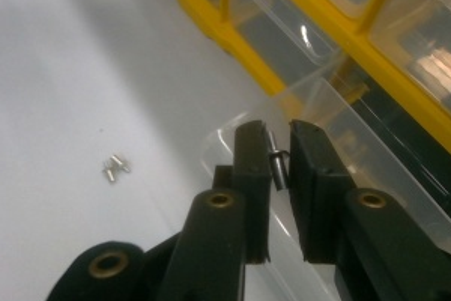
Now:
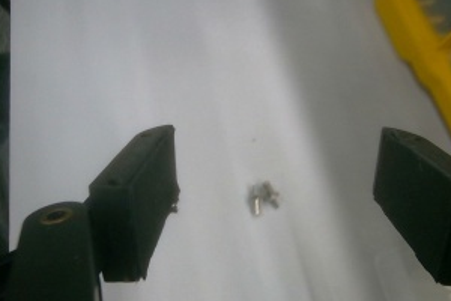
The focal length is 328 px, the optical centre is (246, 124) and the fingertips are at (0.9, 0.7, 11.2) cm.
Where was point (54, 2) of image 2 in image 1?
out of view
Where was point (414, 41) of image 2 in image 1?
[206, 22]
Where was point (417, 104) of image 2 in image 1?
[227, 67]
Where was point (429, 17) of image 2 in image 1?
[213, 2]
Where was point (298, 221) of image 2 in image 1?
[150, 180]
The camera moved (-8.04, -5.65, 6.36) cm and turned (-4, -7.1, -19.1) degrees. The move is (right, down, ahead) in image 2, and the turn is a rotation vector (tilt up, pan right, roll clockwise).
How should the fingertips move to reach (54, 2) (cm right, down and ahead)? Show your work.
In image 1: out of view, so can't triangulate
Estimated depth ≈ 22.7 cm
Right of the camera ≈ -13.4 cm
Down from the camera ≈ -8.6 cm
From the fingertips = (right, down, depth) − fingertips = (-13.4, -8.6, 22.7) − (0.9, 0.7, 11.2) = (-14.3, -9.3, 11.5) cm
Between the fingers? no
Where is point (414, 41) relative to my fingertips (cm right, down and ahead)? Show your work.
In image 1: (206, 22)
Lens distortion: small
Without the rotation = (206, 22) rotated by (4, 7.1, 19.1) degrees = (286, -4)
Disparity in x = 286 − 414 = -128 px
Pixels from centre = 286 − 246 = 40 px
Depth = (focal length × move right − pixels from centre × move ahead) / disparity = (328 × (-8.04) − 40 × 6.36) / (-128) = (-2637.12 − 254.4) / (-128) = -2891.52 / (-128) = 22.6 cm
Right of the camera = (x − centre x) × depth / focal length = (414 − 246) × 22.6 / 328 = 11.6 cm
Down from the camera = (y − centre y) × depth / focal length = (41 − 124) × 22.6 / 328 = -5.7 cm
From the fingertips = (right, down, depth) − fingertips = (11.6, -5.7, 22.6) − (0.9, 0.7, 11.2) = (10.7, -6.4, 11.4) cm
Between the fingers? no
